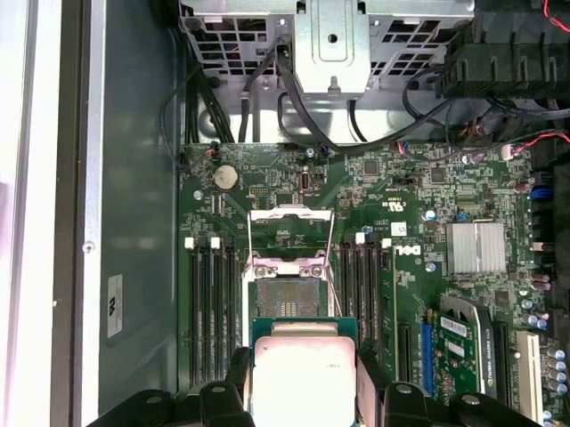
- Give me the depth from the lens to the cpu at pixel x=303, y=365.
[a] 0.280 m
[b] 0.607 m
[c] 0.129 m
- c
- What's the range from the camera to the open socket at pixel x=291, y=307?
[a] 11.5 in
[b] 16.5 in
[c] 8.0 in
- a
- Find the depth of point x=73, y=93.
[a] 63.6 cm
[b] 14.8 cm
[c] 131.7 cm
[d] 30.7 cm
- b
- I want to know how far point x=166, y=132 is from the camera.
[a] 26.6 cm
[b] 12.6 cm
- a
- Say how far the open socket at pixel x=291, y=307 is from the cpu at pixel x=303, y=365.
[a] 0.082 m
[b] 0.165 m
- b
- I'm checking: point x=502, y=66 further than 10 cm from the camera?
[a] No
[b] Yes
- b
